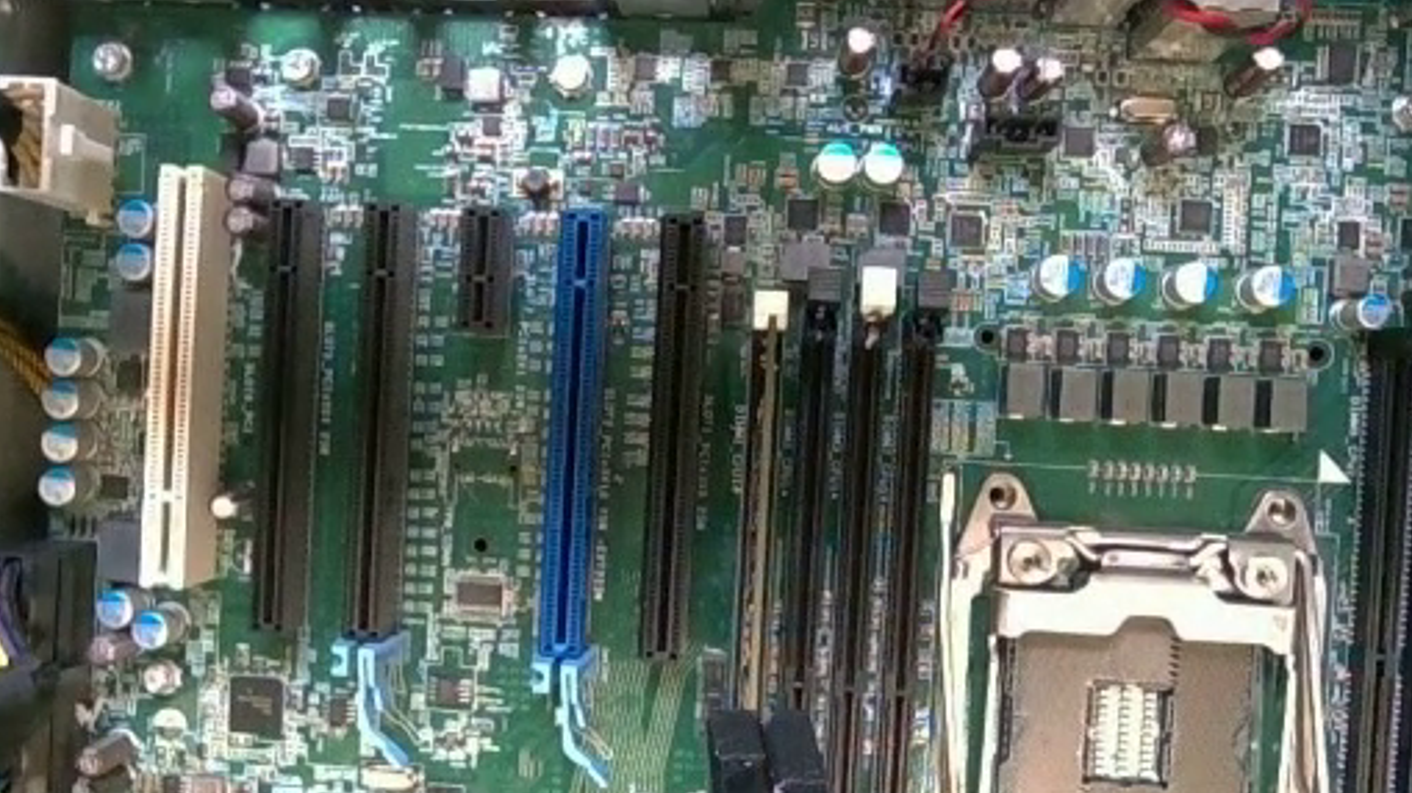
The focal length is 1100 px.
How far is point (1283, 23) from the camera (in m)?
0.209
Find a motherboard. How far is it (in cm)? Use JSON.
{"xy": [481, 533], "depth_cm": 23.0}
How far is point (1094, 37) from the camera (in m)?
0.221
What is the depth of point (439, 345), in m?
0.230
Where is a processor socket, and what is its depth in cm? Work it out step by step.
Location: (1147, 727)
Edges: (985, 707), (1317, 690)
Apparent size = sqrt((1317 - 985)**2 + (707 - 690)**2) = 332 px
Real size ~ 6.7 cm
Distance = focal length * real size / apparent size = 1100 * 6.7 / 332 = 22.2 cm
